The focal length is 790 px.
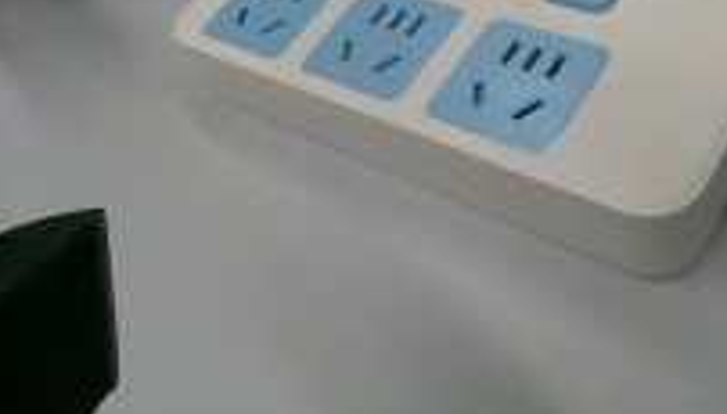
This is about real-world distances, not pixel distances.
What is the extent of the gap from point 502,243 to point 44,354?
0.441 feet

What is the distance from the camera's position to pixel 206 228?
0.764ft

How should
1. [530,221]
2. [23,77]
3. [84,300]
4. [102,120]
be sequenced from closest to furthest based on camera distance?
[84,300] → [530,221] → [102,120] → [23,77]

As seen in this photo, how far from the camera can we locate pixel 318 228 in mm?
219

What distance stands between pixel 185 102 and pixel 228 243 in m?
0.07

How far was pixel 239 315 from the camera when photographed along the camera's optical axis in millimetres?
212

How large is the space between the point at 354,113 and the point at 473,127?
0.03 metres

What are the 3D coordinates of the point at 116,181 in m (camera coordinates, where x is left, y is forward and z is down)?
(0.079, 0.257, -0.008)

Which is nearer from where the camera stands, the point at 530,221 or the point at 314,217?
the point at 530,221

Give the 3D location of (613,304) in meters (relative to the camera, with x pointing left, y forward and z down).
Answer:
(-0.057, 0.177, 0.022)

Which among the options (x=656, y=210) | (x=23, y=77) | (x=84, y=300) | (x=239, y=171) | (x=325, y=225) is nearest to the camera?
(x=84, y=300)

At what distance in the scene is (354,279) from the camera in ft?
0.68

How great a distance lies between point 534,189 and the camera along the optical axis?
0.17 m

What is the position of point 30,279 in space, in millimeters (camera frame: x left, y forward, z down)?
(32, 78, 7)

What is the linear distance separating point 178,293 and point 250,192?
0.04m

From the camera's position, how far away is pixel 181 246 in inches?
9.15

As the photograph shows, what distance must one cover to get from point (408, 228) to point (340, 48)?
0.05 meters

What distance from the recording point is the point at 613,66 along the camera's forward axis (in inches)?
6.97

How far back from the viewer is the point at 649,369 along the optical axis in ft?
0.55

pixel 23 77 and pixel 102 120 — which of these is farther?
pixel 23 77

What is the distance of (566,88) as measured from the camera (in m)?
0.18

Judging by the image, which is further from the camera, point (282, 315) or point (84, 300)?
point (282, 315)
